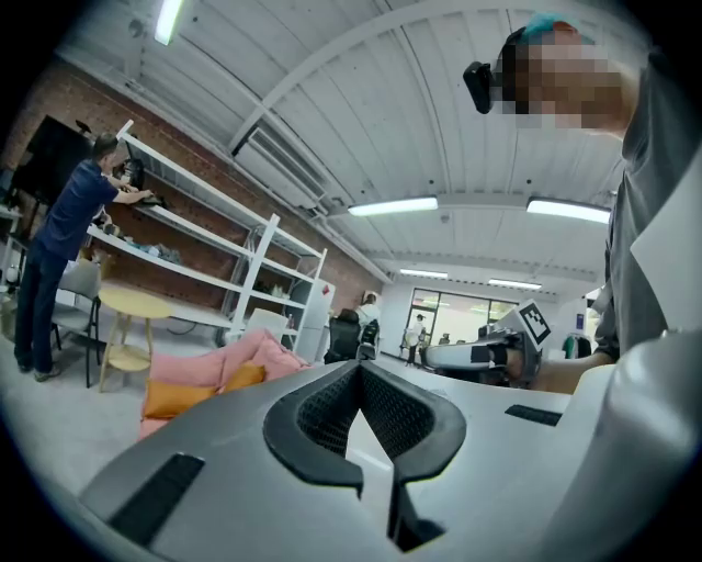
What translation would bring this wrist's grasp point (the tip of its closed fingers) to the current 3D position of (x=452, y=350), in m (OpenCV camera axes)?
(0.104, 0.028, 0.057)

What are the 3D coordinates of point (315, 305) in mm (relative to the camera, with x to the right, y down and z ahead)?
(-680, 437, 2748)

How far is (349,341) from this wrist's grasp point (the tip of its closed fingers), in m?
2.342

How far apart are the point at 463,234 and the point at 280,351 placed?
10.300 feet

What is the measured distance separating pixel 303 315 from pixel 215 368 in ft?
5.774

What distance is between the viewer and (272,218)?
1880 millimetres

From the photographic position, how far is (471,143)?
113.1 centimetres

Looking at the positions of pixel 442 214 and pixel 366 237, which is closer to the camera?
pixel 442 214

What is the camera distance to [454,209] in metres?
1.784

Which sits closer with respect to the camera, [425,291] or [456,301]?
[456,301]

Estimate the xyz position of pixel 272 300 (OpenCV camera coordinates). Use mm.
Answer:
(-1092, 267, 2044)

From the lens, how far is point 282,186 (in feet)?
7.050

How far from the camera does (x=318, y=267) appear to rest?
264.9 cm

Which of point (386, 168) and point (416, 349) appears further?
point (416, 349)

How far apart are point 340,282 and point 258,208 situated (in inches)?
100.10

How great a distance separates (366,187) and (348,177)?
307 mm

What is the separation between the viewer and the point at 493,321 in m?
4.094

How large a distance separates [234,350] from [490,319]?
233.31 inches

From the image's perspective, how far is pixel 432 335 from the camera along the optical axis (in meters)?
5.000

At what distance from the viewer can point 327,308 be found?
2.989 m

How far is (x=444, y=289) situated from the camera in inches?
200.53

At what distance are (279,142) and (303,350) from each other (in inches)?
121.95

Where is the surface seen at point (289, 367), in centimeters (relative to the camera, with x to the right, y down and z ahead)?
(-31.5, 41.4, 70.3)

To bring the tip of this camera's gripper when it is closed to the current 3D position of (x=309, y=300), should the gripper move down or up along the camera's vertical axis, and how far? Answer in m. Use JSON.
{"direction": "down", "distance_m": 0.264}

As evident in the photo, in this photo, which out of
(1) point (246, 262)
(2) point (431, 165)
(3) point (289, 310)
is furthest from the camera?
(3) point (289, 310)

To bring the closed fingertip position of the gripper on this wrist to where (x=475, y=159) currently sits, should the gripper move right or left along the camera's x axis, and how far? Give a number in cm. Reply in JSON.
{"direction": "right", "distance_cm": 124.2}

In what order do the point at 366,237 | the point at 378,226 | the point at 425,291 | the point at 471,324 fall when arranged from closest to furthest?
the point at 378,226
the point at 366,237
the point at 471,324
the point at 425,291
